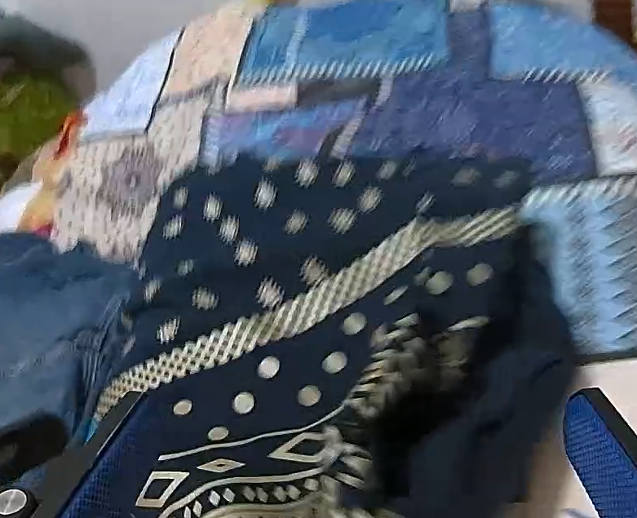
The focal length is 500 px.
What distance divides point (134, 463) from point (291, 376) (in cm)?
13.2

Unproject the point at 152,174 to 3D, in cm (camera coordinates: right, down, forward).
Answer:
(-21.1, -10.4, 60.2)

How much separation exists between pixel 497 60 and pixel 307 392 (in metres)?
0.383

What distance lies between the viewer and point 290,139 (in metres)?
0.539

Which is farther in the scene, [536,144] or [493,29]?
[493,29]

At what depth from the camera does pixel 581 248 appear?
286 millimetres

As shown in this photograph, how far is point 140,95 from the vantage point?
0.661 meters

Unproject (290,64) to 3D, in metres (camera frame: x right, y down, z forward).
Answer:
(-0.036, -0.232, 0.568)

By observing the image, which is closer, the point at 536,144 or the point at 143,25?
the point at 536,144

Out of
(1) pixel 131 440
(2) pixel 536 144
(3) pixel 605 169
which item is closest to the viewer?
(1) pixel 131 440

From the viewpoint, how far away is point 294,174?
0.866 ft

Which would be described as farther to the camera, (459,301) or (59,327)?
(59,327)

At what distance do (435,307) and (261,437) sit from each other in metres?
0.100

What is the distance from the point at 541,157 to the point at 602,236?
3.53 inches

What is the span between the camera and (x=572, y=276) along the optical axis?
0.910 feet

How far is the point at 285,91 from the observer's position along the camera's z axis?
560 millimetres

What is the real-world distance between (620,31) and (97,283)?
2.582 ft

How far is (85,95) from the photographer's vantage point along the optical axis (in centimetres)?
171.4

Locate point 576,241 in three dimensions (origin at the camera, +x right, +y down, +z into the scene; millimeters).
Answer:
(165, -11, 292)

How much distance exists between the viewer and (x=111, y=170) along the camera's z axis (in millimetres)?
614

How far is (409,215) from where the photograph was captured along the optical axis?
0.821 ft

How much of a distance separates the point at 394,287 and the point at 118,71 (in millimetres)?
1718

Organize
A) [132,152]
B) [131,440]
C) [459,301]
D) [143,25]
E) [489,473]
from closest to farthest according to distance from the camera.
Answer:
[131,440] → [489,473] → [459,301] → [132,152] → [143,25]
